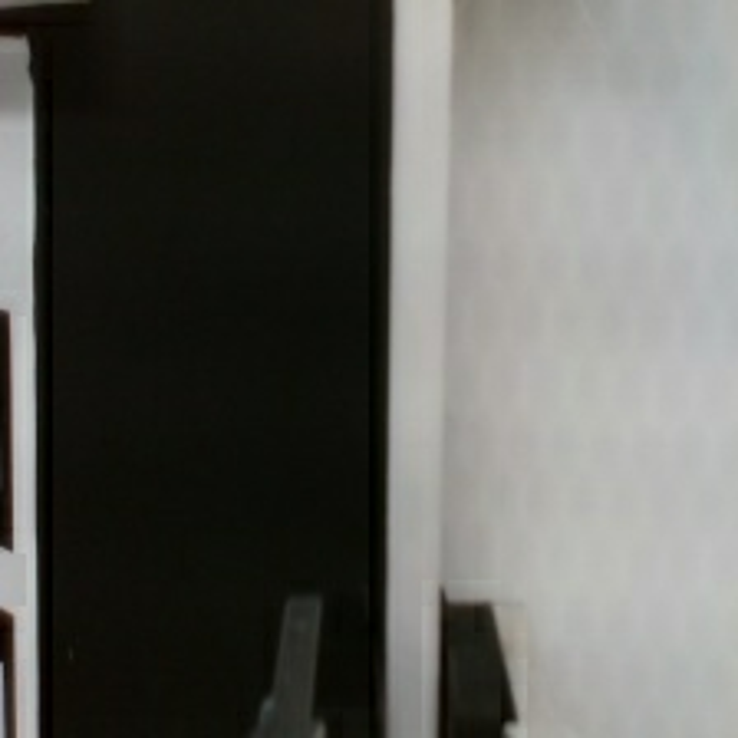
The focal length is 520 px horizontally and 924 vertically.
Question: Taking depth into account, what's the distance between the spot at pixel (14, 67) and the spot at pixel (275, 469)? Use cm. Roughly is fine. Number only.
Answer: 11

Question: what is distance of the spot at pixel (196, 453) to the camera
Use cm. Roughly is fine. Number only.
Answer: 16

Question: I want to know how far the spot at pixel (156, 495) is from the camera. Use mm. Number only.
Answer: 166

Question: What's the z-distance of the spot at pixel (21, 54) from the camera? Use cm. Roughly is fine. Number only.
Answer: 17

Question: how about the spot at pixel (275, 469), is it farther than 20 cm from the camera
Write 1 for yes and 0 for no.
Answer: 0

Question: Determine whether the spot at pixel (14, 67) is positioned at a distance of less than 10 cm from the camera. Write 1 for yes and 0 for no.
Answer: 0

